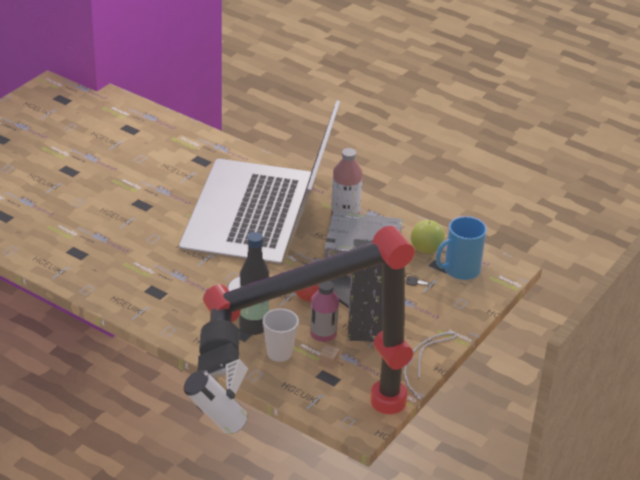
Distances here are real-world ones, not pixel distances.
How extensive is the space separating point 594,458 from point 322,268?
670mm

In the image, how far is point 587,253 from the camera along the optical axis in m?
4.585

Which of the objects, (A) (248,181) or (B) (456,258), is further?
(A) (248,181)

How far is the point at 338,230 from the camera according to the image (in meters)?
3.178

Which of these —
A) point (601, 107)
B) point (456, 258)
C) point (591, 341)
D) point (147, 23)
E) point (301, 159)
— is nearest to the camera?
point (591, 341)

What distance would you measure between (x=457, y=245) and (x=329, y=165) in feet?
6.070

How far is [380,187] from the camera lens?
481.8cm

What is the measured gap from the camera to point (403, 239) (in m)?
2.565

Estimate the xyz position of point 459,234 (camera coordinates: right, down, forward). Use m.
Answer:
(0.302, -0.012, 3.160)

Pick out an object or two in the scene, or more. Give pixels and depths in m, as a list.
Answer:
- bottle [347,184]: 3.222 m

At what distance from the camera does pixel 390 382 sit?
2.774m

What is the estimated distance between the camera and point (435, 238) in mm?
3164

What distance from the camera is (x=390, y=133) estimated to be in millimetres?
5072

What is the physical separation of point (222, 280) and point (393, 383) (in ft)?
1.689

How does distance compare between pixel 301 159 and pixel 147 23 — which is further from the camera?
pixel 301 159

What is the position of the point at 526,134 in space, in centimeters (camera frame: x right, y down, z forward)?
(72.1, -36.8, 510.1)

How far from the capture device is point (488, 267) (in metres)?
3.178

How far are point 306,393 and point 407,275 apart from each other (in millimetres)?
430
